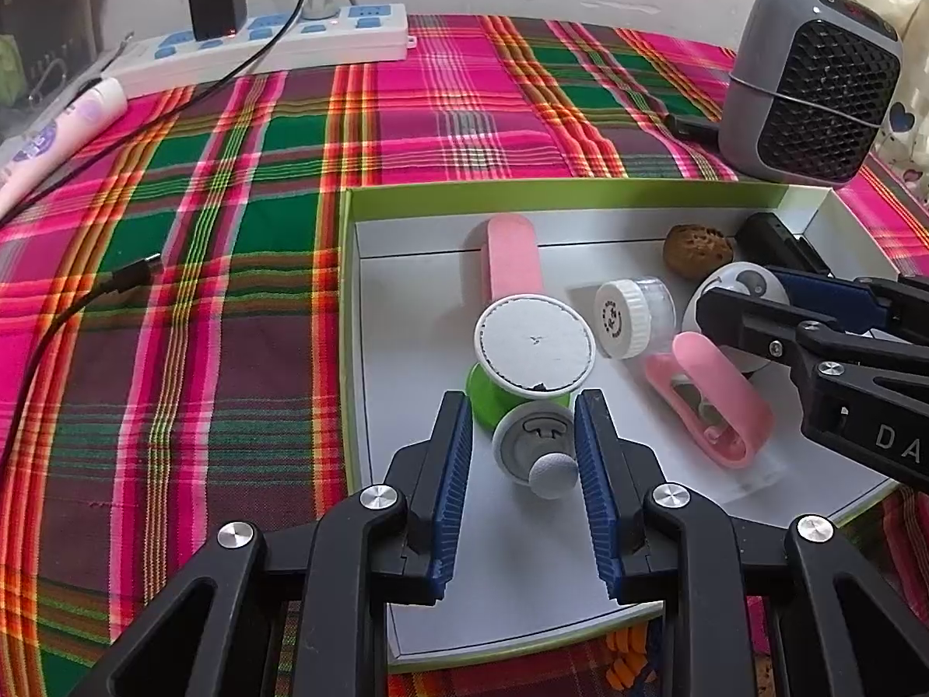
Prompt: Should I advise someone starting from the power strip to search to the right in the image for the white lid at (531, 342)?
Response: yes

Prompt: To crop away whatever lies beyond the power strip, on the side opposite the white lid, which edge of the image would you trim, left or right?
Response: left

